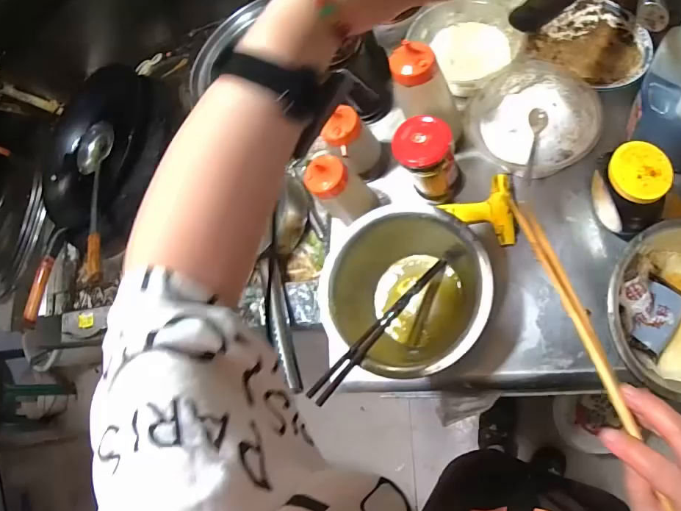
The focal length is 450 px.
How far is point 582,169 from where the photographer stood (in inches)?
21.06

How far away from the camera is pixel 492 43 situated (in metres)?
0.62

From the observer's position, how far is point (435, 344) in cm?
54.8

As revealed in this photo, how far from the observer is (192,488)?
0.539ft

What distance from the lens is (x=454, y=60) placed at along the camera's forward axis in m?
0.63

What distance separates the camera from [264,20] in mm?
249

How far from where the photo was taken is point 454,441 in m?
1.30

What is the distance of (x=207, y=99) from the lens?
260 mm

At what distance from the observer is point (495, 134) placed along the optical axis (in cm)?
56.2
